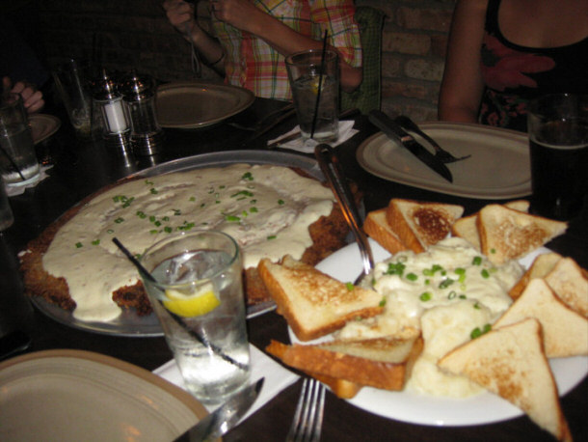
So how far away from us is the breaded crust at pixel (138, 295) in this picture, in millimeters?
Depth: 719 millimeters.

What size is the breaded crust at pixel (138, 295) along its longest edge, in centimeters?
Best guess, 36.1 centimeters.

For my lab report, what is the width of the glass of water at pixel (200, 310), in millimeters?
The glass of water at pixel (200, 310): about 76 millimeters.

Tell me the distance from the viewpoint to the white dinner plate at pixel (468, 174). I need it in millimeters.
Estimated at 895 millimeters.

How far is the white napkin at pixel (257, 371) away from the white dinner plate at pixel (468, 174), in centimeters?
Just about 42.2 centimeters.

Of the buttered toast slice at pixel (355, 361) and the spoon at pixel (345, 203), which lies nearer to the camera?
The buttered toast slice, I think.

